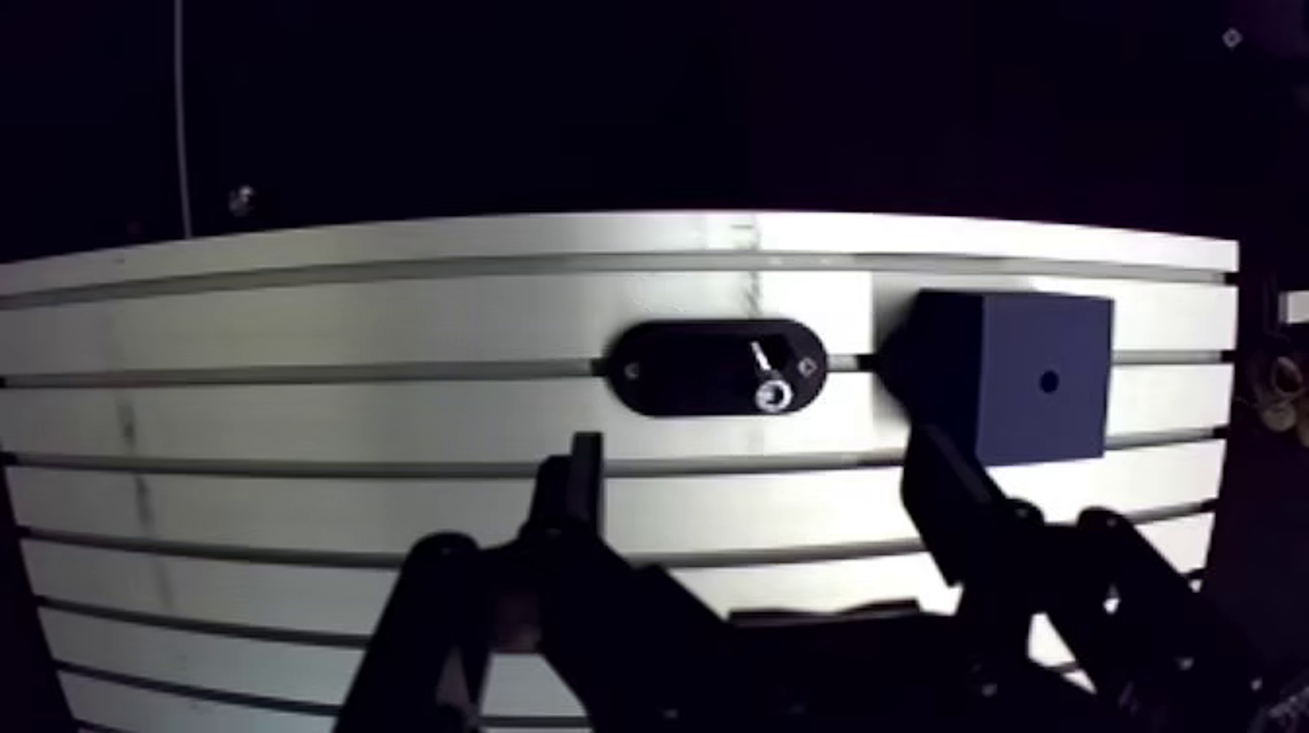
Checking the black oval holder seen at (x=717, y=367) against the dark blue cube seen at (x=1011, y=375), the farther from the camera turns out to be the black oval holder.
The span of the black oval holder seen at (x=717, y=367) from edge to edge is 1.8 inches.
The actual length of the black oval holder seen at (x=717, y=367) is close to 4.2 inches.
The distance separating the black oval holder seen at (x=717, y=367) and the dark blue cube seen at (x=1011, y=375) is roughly 5.3 inches.
